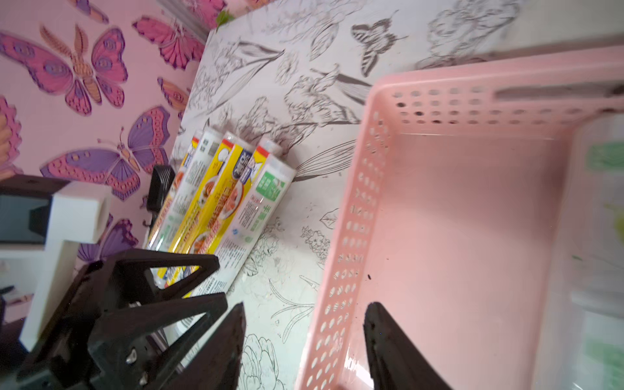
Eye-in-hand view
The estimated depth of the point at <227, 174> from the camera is 38.0 cm.
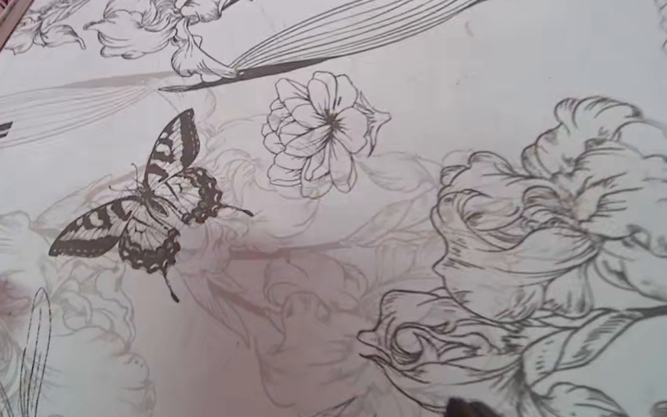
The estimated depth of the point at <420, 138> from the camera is 23.2 cm.
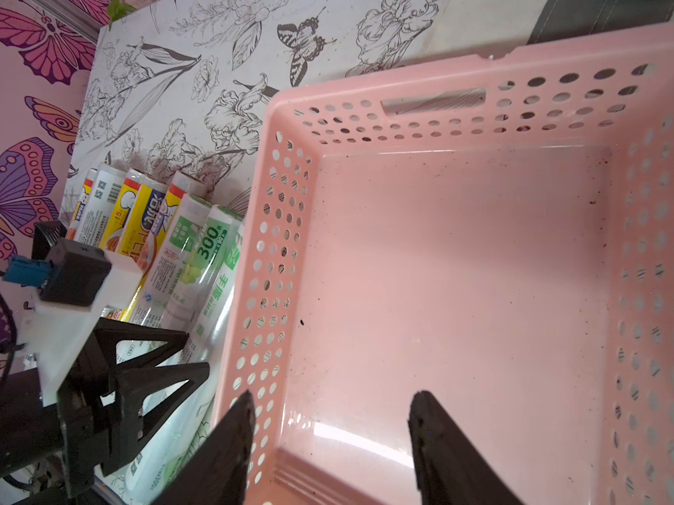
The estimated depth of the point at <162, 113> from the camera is 43.9 cm.
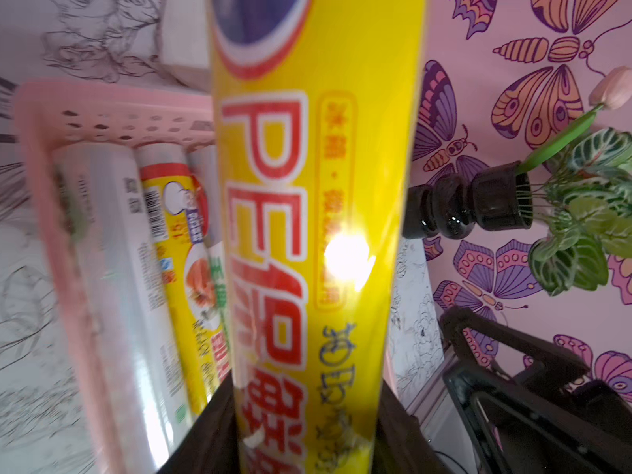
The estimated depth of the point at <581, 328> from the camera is 44.7 cm.
